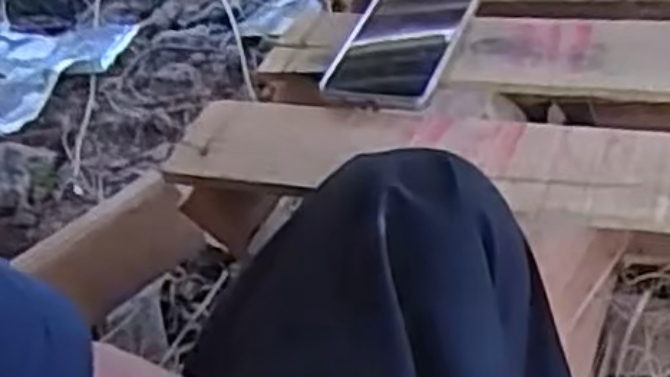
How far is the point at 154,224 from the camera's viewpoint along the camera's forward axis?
0.906 metres

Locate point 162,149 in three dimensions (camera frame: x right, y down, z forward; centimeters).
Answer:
(-18.6, -4.3, 111.0)

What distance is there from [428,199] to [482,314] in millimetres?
58

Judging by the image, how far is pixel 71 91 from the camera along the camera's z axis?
122.4 centimetres

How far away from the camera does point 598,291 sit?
0.799 meters

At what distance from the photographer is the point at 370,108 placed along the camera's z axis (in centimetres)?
65.1

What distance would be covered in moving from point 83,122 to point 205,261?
0.932ft

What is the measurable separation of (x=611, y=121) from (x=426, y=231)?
0.205 m

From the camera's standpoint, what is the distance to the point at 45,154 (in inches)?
44.24

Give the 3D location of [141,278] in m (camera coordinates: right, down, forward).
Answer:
(-0.174, 0.082, 0.927)

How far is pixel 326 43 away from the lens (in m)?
0.713

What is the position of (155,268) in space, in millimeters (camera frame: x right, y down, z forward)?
(-161, 72, 923)

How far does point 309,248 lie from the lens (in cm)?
47.8

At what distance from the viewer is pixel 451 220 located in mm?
449

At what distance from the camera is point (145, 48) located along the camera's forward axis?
1266mm

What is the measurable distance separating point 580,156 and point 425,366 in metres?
0.199

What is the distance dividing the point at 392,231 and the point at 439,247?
0.022 metres

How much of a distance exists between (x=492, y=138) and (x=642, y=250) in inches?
12.38
